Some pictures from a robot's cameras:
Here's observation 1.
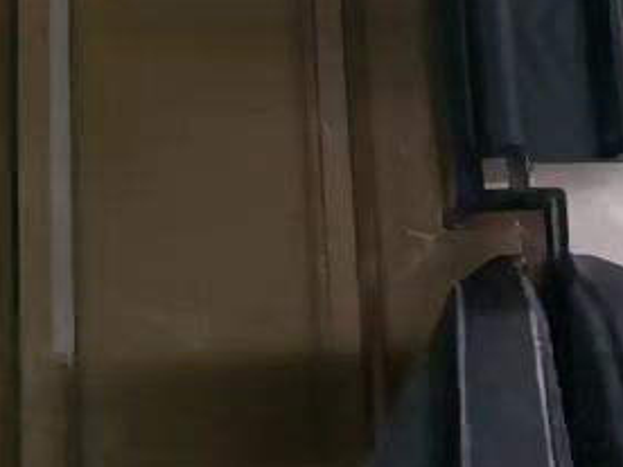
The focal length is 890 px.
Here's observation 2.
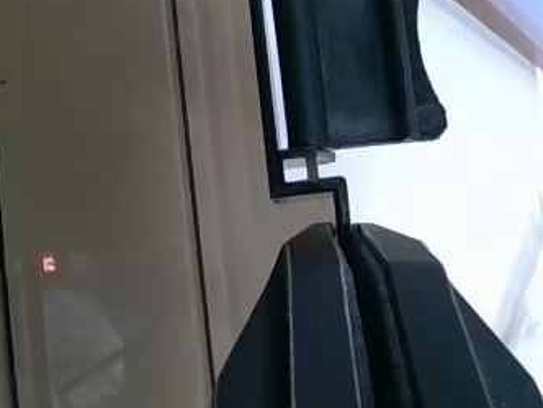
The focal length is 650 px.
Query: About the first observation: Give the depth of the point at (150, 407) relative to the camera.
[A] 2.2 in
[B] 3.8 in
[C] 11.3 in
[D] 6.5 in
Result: [B]
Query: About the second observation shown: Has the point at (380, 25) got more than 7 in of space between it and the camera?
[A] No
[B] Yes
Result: [A]
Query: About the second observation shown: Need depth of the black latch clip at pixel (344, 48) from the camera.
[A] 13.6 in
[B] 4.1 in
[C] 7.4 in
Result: [B]
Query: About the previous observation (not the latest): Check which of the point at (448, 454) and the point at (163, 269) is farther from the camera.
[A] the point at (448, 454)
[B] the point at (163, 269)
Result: [B]
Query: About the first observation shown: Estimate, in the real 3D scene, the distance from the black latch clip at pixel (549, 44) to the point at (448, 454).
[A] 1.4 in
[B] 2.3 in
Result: [B]
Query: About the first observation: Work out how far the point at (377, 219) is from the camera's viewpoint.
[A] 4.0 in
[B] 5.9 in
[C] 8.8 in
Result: [A]
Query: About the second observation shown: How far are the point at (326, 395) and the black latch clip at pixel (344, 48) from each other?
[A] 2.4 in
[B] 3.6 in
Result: [A]
